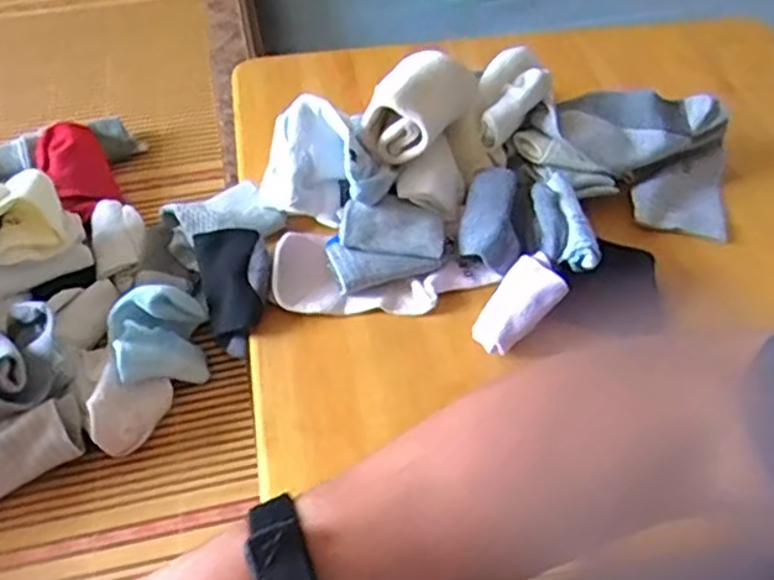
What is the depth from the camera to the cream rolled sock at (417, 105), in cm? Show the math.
Edge pixels: (368, 149), (458, 62)
Real size parallel to the image plane ≈ 10.1 cm
Apparent size = √((458 - 368)² + (149 - 62)²) = 125 px
Focal length ≈ 720 px
Depth = focal length × real size / apparent size = 720 × 10.1 / 125 = 58.2 cm
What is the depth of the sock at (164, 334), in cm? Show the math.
Edge pixels: (106, 319), (207, 319)
Real size parallel to the image plane ≈ 7.6 cm
Apparent size = 207 - 106 = 101 px
Depth = focal length × real size / apparent size = 720 × 7.6 / 101 = 54.2 cm
